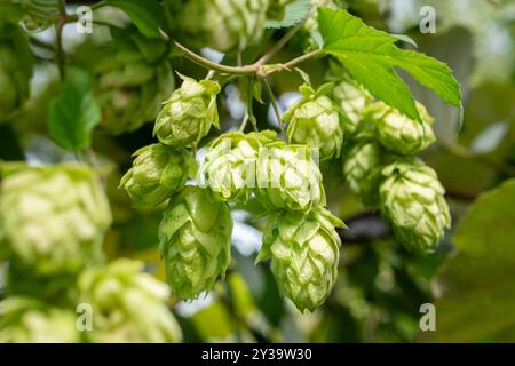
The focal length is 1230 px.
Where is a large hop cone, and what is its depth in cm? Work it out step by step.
Location: (195, 241)
Edge pixels: (191, 297), (198, 188)
Span in the image = sqrt((198 - 191)^2 + (297 - 188)^2) = 109 px
True span ≈ 3.8 cm
Depth = focal length * true span / span in the image = 1230 * 3.8 / 109 = 42.9 cm
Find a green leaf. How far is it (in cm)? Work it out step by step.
Location: (382, 61)
Edge pixels: (318, 22), (459, 105)
Span in the image = sqrt((459 - 318)^2 + (105 - 22)^2) = 164 px
True span ≈ 6.0 cm
Depth = focal length * true span / span in the image = 1230 * 6.0 / 164 = 45.0 cm
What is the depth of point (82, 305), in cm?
46.3
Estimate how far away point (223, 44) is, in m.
0.403
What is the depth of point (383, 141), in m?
0.483
